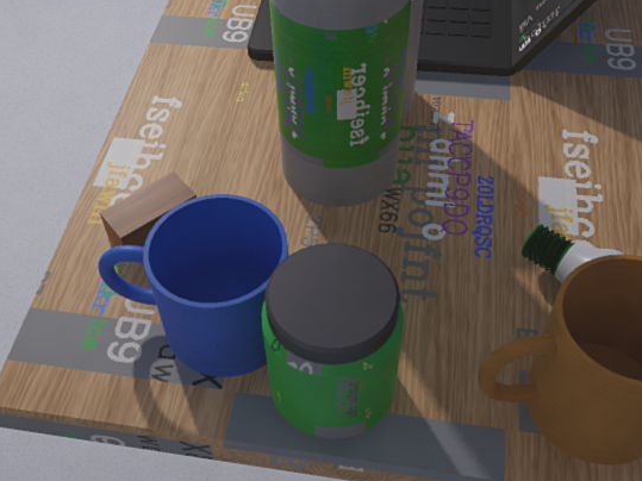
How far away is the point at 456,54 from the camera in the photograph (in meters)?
0.677

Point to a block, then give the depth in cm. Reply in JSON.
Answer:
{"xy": [144, 210], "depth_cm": 55.5}

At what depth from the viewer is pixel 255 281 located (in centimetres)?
54.2

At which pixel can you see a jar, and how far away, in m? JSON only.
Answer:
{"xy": [332, 338], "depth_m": 0.402}

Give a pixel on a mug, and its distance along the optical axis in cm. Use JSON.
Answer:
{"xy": [624, 337], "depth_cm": 49.3}

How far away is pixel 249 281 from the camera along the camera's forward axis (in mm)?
542

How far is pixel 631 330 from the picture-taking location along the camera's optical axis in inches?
19.10

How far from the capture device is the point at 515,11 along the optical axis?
706 millimetres

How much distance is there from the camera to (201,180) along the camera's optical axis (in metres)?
0.608

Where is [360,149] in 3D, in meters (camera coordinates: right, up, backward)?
(0.026, 0.062, -0.546)

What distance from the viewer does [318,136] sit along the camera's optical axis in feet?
1.762

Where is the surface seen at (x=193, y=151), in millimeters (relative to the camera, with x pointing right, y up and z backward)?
(-100, 70, -627)

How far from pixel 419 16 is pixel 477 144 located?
0.109 metres

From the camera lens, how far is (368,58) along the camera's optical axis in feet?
1.602

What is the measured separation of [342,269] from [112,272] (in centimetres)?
15.7
